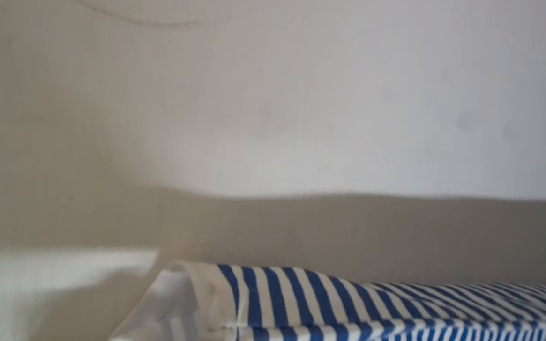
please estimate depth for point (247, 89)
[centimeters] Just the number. 12.0
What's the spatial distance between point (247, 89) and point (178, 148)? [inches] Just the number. 1.3
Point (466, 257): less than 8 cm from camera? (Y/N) N
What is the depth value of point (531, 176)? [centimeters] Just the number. 21.9
